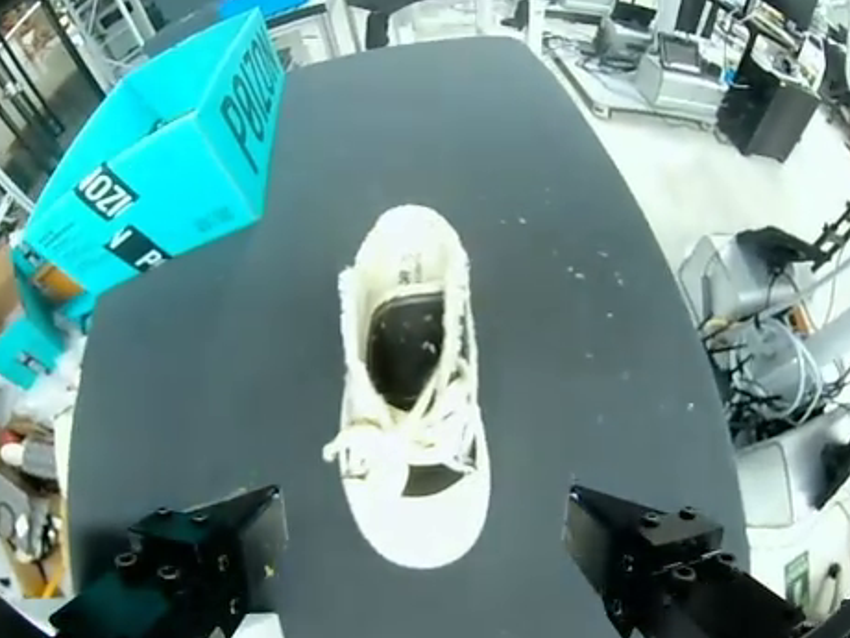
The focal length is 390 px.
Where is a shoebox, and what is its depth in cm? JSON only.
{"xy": [163, 172], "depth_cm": 28.0}
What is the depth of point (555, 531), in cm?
24.5
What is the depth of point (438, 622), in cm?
23.0
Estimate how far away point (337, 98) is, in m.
0.468
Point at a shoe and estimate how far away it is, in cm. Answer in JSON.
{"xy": [409, 453], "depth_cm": 20.2}
